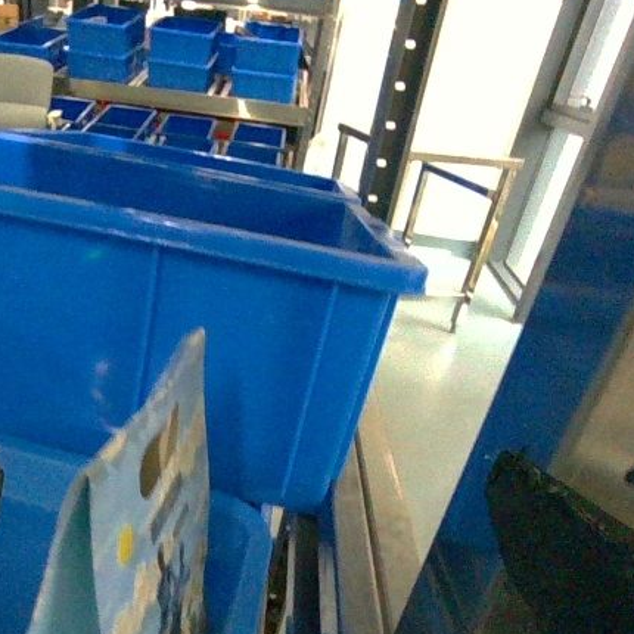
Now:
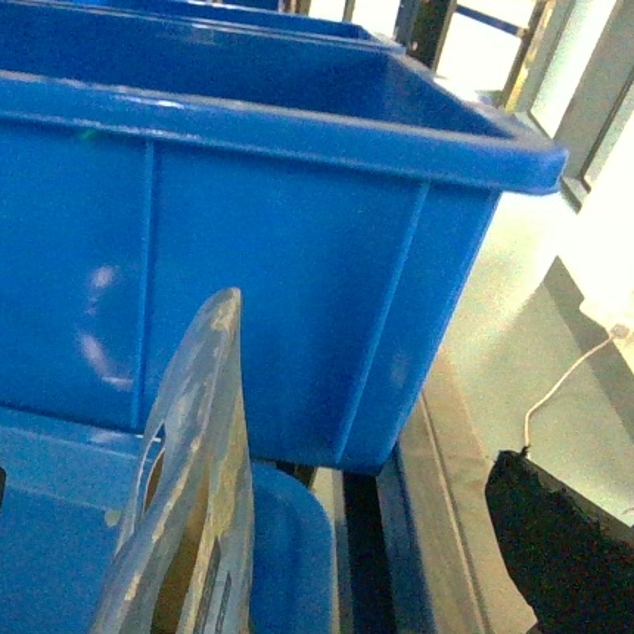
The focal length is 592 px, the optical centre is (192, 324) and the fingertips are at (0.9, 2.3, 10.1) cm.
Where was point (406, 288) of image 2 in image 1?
[330, 358]
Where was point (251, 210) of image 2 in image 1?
[224, 298]
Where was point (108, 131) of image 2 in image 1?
[125, 238]
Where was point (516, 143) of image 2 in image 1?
[397, 263]
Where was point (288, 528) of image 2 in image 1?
[240, 536]
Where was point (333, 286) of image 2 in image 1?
[279, 355]
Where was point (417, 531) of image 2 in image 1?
[340, 546]
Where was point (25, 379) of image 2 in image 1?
[48, 418]
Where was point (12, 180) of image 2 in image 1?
[52, 267]
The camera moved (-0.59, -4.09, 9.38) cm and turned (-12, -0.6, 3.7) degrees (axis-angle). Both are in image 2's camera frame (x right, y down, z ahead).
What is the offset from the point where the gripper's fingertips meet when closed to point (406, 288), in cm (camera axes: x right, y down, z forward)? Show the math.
In image 1: (330, 358)
Lens distortion: small
Corrected for the turn = (330, 358) rotated by (12, 0.6, -3.7) degrees = (336, 224)
Shift in x = 336 − 406 = -70 px
Pixels from centre = 336 − 192 = 144 px
Depth = (focal length × move right − pixels from centre × move ahead) / shift = (592 × (-0.59) − 144 × 9.38) / (-70) = (-349.28 − 1350.72) / (-70) = -1700 / (-70) = 24.3 cm
Right of the camera = (x − centre x) × depth / focal length = (406 − 192) × 24.3 / 592 = 8.8 cm
Down from the camera = (y − centre y) × depth / focal length = (288 − 324) × 24.3 / 592 = -1.5 cm
From the fingertips = (right, down, depth) − fingertips = (8.8, -1.5, 24.3) − (0.9, 2.3, 10.1) = (7.9, -3.8, 14.2) cm
Between the fingers? no
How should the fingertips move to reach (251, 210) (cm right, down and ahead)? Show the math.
In image 1: (224, 298)
Lens distortion: small
Corrected for the turn = (224, 298) rotated by (12, 0.6, -3.7) degrees = (225, 168)
Shift in y = 168 − 210 = -42 px
Pixels from centre = 168 − 324 = -156 px
Depth = (focal length × move down − pixels from centre × move ahead) / shift = (592 × (-4.09) − (-156) × 9.38) / (-42) = (-2421.28 − (-1463.28)) / (-42) = -958 / (-42) = 22.8 cm
Right of the camera = (x − centre x) × depth / focal length = (251 − 192) × 22.8 / 592 = 2.3 cm
Down from the camera = (y − centre y) × depth / focal length = (210 − 324) × 22.8 / 592 = -4.4 cm
From the fingertips = (right, down, depth) − fingertips = (2.3, -4.4, 22.8) − (0.9, 2.3, 10.1) = (1.4, -6.7, 12.7) cm
Between the fingers? no
